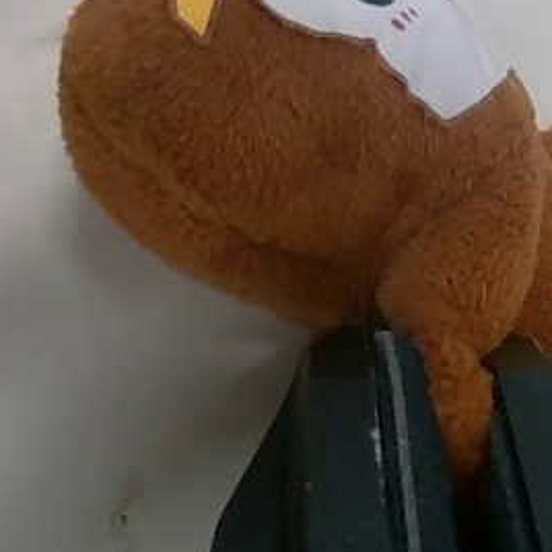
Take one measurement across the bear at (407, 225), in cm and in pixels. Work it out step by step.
True span ≈ 4.1 cm
Edges: (311, 331), (528, 94)
Span in the image = √((528 − 311)² + (331 − 94)²) = 321 px
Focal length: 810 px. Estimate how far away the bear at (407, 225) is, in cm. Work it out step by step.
Distance = focal length × true span / span in the image = 810 × 4.1 / 321 = 10.3 cm
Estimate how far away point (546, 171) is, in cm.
10.6
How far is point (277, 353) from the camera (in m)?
0.11
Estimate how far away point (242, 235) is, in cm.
9.9
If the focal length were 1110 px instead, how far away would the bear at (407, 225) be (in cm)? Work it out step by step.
Distance = focal length × true span / span in the image = 1110 × 4.1 / 321 = 14.2 cm
